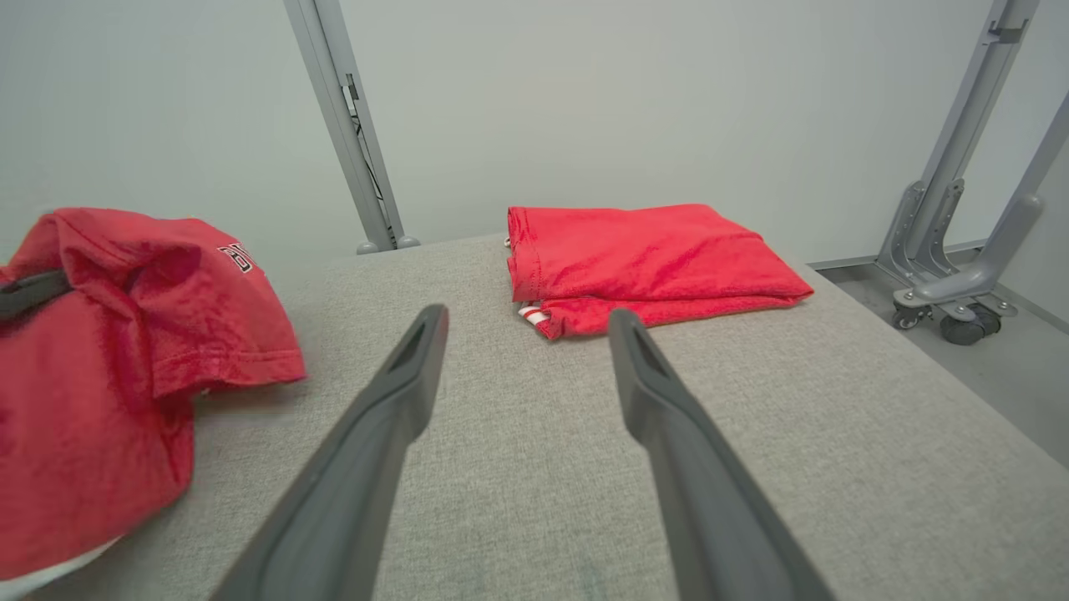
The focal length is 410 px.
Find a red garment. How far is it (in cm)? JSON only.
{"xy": [666, 261], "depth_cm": 29.8}
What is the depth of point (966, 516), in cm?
16.6
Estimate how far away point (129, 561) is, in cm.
17.4
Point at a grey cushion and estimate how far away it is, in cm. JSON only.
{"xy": [919, 495], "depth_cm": 17.6}
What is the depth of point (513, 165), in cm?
65.0
